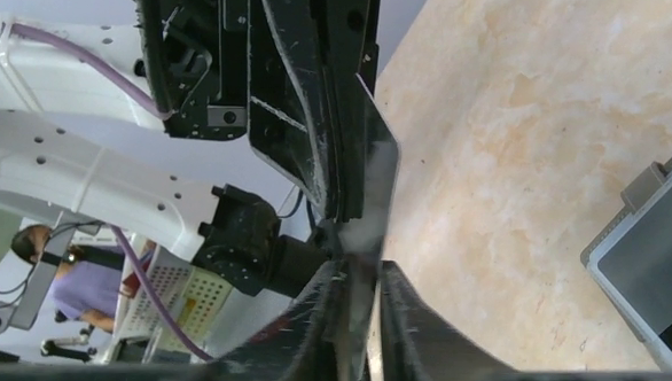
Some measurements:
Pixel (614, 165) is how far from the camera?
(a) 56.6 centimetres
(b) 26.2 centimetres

(b)

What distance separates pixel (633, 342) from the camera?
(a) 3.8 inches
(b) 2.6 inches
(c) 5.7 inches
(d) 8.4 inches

(d)

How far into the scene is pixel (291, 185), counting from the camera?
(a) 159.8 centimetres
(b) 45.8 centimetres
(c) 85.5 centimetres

(c)

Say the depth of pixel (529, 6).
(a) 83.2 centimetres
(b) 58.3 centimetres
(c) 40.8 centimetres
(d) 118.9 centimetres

(c)

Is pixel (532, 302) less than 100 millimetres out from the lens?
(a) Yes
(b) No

(b)

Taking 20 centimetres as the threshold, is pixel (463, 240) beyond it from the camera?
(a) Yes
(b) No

(a)

